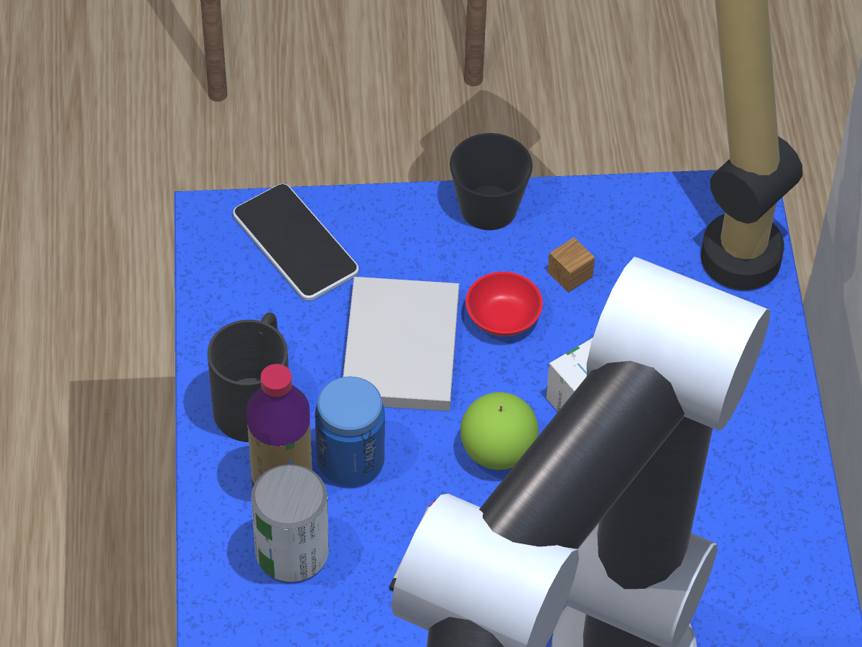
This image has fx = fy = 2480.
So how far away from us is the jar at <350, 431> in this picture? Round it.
about 2.5 metres
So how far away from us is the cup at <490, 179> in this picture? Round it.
about 2.8 metres
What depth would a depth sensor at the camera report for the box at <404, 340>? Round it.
about 2.6 metres
